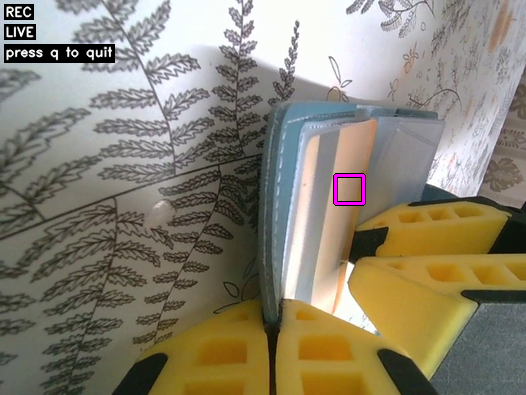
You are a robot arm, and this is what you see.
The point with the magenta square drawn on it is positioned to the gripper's right.
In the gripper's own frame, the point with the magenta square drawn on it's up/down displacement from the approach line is 0.025 m up.
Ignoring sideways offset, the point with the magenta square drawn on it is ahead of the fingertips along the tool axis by 0.035 m.
